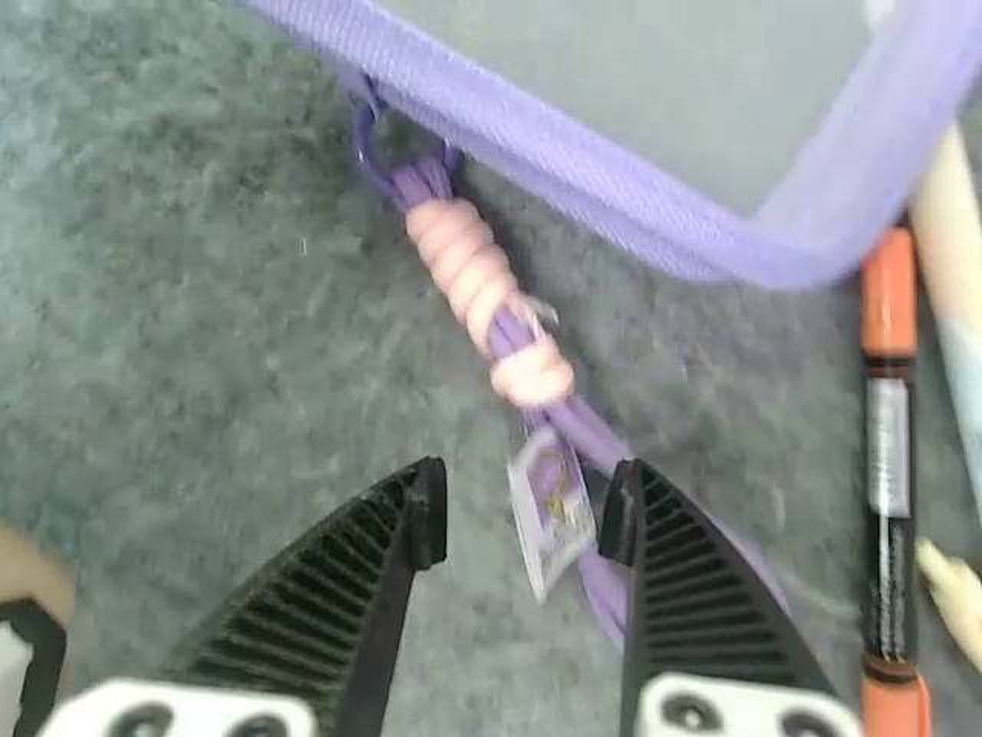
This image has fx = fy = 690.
What's the small tag at <550, 502>'s width?
Answer: 1.7 centimetres.
